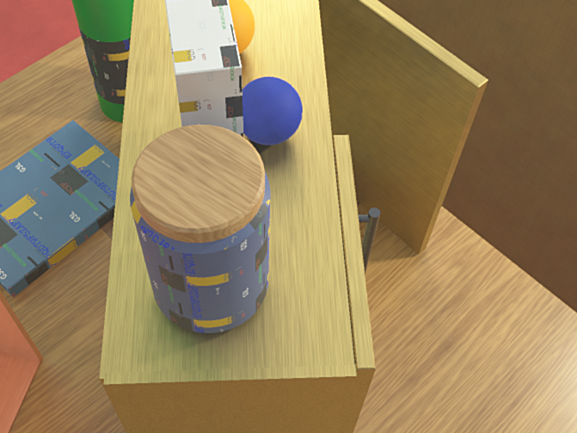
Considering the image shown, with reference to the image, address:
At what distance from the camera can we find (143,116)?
2.154 feet

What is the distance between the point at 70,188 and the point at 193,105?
1.727ft

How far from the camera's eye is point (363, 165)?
926 millimetres

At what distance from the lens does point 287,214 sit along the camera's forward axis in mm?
607

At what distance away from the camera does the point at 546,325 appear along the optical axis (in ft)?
2.973

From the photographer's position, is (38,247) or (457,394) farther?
(38,247)

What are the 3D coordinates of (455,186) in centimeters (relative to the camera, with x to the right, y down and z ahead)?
(33.3, -6.0, 150.0)

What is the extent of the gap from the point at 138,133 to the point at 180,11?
0.587 feet

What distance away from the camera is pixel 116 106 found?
1.024m

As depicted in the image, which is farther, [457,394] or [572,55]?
[572,55]

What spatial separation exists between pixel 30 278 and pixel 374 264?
0.421m

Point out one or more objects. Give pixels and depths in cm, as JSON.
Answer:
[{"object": "ball", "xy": [270, 110], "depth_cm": 60.0}, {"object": "book", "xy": [40, 207], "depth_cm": 94.6}, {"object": "jar", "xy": [203, 225], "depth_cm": 43.3}, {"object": "box", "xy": [204, 47], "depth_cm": 47.2}]

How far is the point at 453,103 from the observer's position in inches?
28.70

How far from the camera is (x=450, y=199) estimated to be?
153.9 cm

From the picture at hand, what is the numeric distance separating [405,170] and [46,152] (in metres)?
0.474

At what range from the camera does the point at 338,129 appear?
921mm

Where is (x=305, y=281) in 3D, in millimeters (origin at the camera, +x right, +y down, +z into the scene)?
(13, 50, 574)
